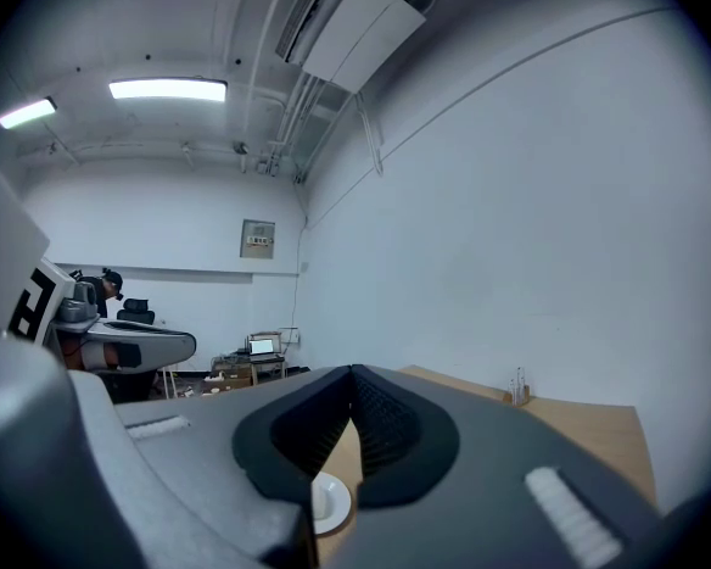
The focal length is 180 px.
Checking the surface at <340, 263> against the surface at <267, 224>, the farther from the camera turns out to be the surface at <267, 224>.
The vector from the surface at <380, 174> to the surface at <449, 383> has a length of 126.9 cm.
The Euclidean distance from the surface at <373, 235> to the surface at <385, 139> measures 73.6 cm.
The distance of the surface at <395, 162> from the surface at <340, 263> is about 89.3 cm.
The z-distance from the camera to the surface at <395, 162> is 102.0 cm.
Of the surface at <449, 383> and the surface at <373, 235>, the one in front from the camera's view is the surface at <449, 383>.
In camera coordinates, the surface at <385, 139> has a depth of 111.6 cm.
